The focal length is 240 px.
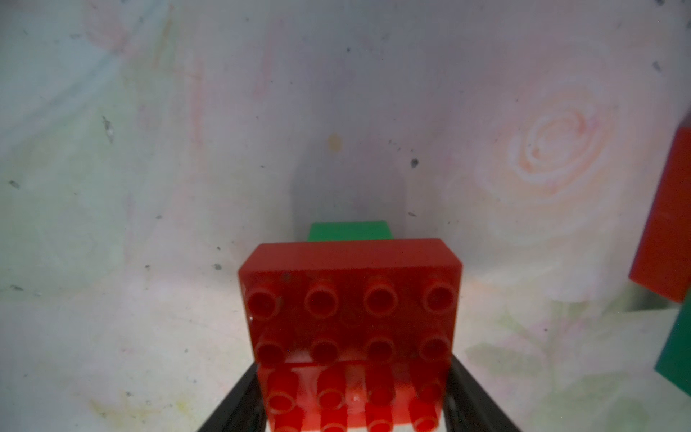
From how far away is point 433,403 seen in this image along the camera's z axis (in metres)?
0.068

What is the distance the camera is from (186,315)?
0.118m

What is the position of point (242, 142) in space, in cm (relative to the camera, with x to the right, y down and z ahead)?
(-4.2, -3.0, 9.5)

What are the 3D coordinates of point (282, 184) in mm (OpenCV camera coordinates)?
(-27, -15, 100)

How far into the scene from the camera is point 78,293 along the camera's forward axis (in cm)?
11.4

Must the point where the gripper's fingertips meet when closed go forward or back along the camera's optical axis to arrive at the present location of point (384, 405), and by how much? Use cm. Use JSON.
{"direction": "back", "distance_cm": 2.0}

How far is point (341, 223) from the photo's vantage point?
105 mm

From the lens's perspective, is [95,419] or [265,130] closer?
[265,130]

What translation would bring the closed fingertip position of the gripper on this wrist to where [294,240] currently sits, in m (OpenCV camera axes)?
(-0.025, -0.044, 0.012)

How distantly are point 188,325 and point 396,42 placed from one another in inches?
5.83

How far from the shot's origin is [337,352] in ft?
0.232

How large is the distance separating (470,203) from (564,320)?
82 mm

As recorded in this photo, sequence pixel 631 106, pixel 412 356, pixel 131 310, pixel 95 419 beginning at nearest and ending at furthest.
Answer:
pixel 412 356
pixel 631 106
pixel 131 310
pixel 95 419

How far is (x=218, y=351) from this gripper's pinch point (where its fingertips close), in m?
0.075

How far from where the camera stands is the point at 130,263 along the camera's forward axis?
109mm

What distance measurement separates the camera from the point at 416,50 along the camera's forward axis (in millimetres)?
86

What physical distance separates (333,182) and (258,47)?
0.051m

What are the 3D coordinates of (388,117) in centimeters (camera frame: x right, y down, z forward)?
(1.5, -3.8, 9.3)

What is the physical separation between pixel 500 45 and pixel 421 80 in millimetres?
29

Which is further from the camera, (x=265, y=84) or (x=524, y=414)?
(x=524, y=414)

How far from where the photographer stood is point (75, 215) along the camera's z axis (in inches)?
4.03

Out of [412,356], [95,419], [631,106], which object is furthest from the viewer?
[95,419]

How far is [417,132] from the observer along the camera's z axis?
0.310 ft

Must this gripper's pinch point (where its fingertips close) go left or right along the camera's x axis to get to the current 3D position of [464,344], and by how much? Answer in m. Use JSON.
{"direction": "right", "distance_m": 0.059}

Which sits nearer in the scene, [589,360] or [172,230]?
[172,230]

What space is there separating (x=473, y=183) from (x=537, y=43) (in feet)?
0.161

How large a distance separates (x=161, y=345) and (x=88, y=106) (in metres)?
0.104
